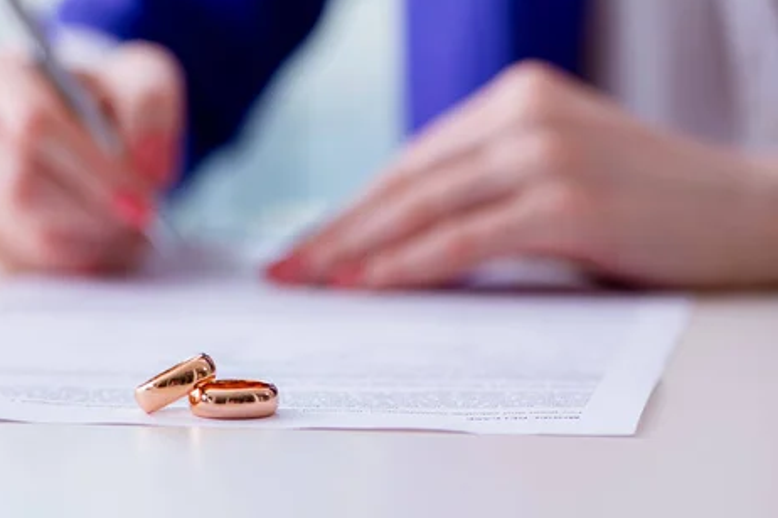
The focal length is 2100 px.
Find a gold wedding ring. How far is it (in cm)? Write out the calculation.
Location: (234, 399)
Edge pixels: (189, 401), (278, 399)
Span in pixels = sqrt((278 - 189)**2 + (401 - 399)**2) = 89 px
Actual span ~ 2.0 cm
Depth = focal length * actual span / span in pixels = 2100 * 2.0 / 89 = 47.2 cm
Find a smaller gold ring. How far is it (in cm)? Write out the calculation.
Location: (175, 382)
Edge pixels: (137, 402), (213, 362)
Span in pixels = sqrt((213 - 137)**2 + (402 - 362)**2) = 86 px
Actual span ~ 2.0 cm
Depth = focal length * actual span / span in pixels = 2100 * 2.0 / 86 = 48.8 cm
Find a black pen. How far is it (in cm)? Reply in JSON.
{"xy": [41, 44], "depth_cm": 73.0}
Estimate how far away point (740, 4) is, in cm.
81.8
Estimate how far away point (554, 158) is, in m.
0.681
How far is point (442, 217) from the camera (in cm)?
68.3
